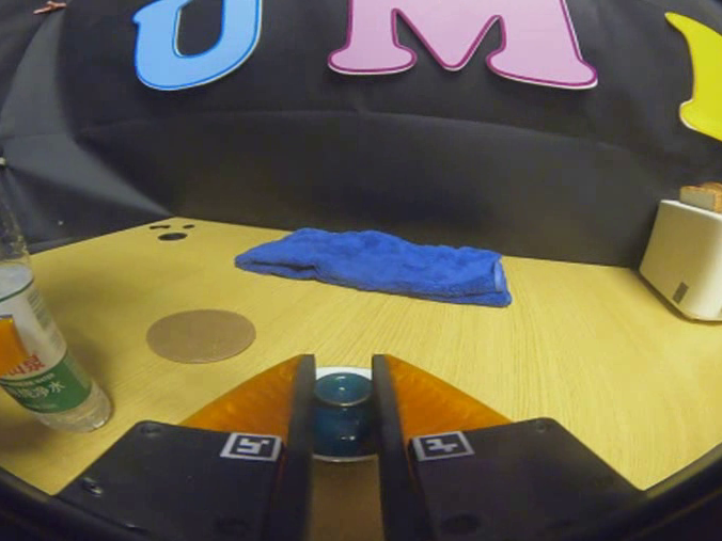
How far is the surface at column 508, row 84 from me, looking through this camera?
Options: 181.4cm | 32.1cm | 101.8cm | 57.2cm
32.1cm
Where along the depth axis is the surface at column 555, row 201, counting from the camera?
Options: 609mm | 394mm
394mm
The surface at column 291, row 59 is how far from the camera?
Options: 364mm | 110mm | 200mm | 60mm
364mm
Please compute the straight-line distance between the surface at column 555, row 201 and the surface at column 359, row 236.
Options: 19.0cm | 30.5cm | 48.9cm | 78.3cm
30.5cm
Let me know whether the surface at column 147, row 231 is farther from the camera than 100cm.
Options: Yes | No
No
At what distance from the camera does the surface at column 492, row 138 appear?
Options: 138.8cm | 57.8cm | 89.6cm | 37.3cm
37.3cm
